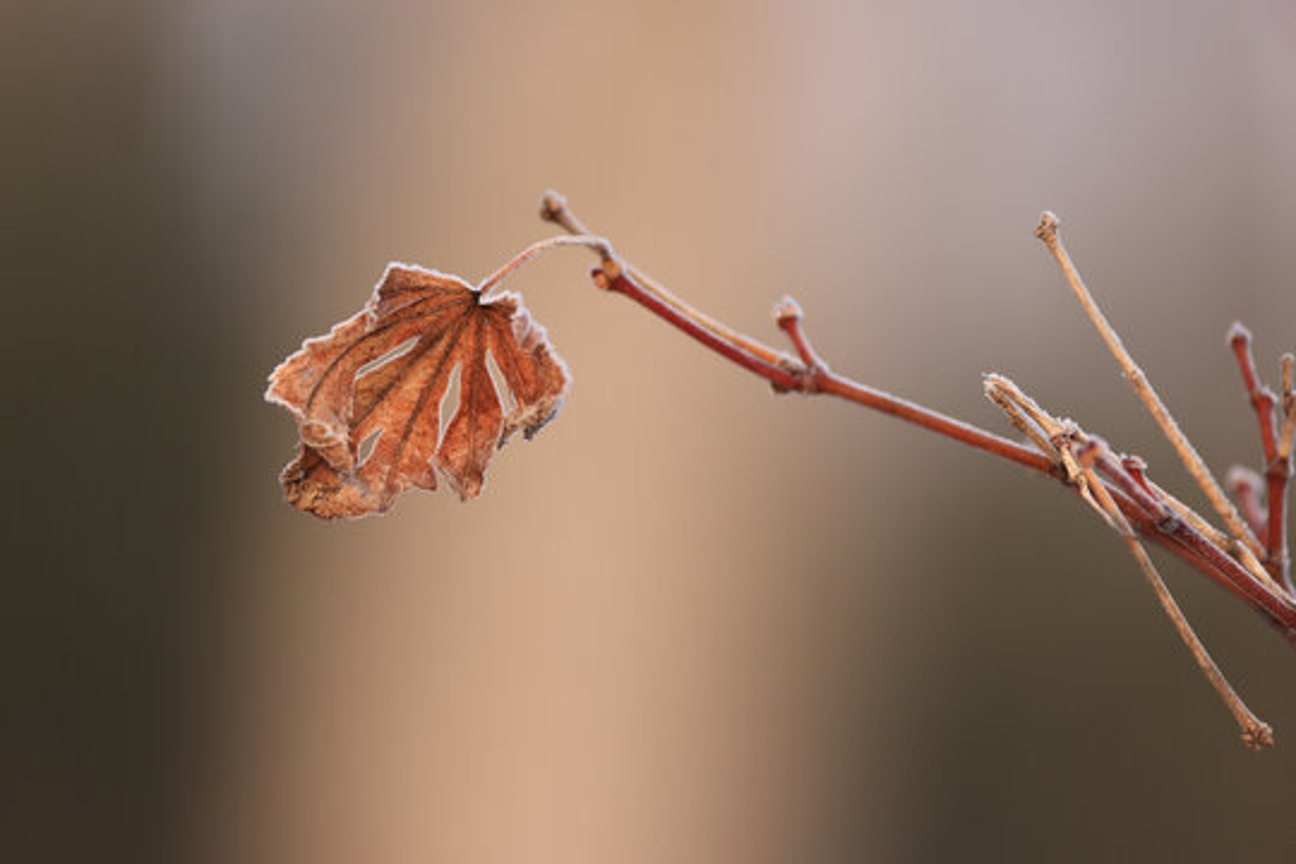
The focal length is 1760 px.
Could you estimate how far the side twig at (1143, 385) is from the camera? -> 9.1 inches
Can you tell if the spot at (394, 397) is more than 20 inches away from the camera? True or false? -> false
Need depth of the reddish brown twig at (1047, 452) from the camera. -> 8.9 inches
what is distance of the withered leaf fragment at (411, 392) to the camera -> 9.3 inches
